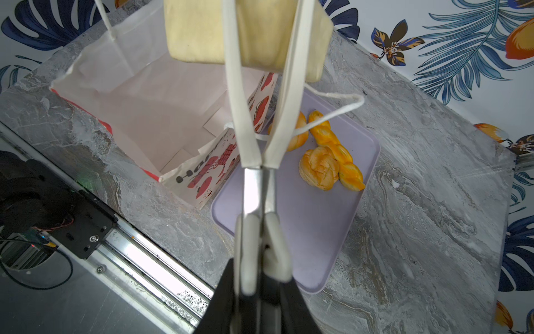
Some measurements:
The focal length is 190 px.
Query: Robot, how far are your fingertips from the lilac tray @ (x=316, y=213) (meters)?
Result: About 0.348 m.
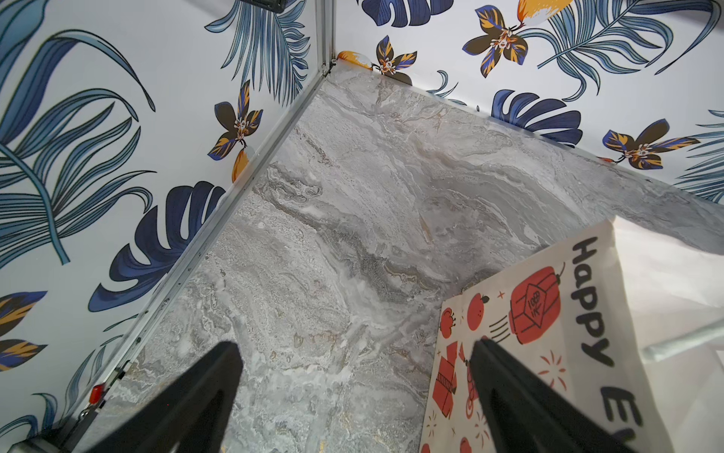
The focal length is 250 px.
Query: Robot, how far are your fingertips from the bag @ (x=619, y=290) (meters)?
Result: About 0.149 m.
